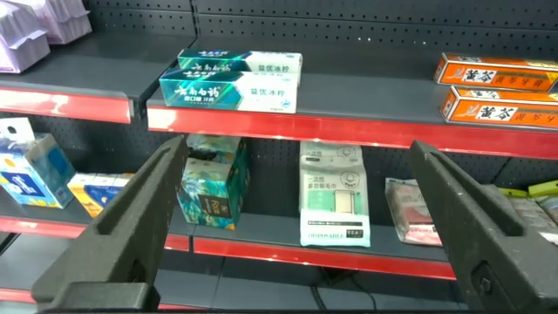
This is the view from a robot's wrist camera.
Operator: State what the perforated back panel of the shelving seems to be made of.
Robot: Dark painted metal
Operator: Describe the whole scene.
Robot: A dark gripper with two fingers reaches toward store-style shelves with red front edges and a black perforated back panel. The shelves hold a sparse mix of packaged goods, including boxes and plastic-wrapped packs in several colours.
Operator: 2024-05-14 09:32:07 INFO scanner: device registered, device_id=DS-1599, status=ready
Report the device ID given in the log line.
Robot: The device ID is DS-1599.
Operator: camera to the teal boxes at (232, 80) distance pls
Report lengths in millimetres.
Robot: 417 millimeters.
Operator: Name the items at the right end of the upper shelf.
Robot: Two stacked orange boxes
